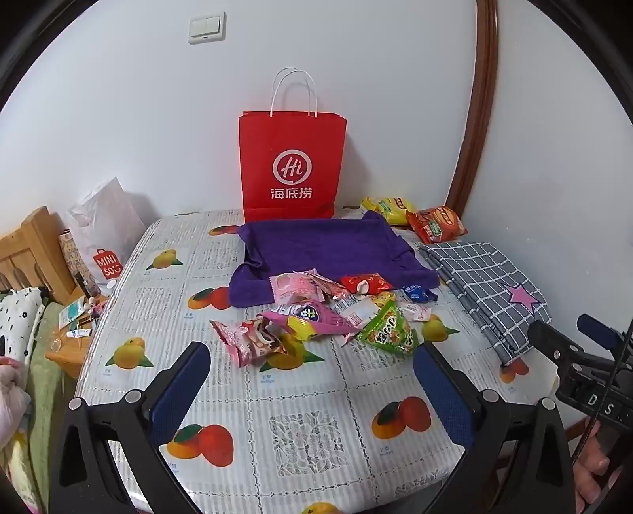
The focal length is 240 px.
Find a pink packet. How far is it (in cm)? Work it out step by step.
Pixel: (291, 288)
Opposite edges: (272, 289), (316, 286)
Size in pixels = sqrt((316 - 272)**2 + (289 - 286)**2) = 44 px
Real size ~ 6.7 cm
Depth = focal length * real size / size in pixels = 240 * 6.7 / 44 = 36.5 cm
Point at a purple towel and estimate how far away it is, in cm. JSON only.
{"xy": [337, 247], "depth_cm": 51.9}
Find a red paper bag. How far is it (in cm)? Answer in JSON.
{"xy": [291, 154], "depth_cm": 47.0}
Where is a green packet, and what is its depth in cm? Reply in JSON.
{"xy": [387, 332], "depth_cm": 31.3}
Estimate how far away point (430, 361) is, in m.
0.09
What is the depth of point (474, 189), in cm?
66.2
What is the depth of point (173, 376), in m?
0.08
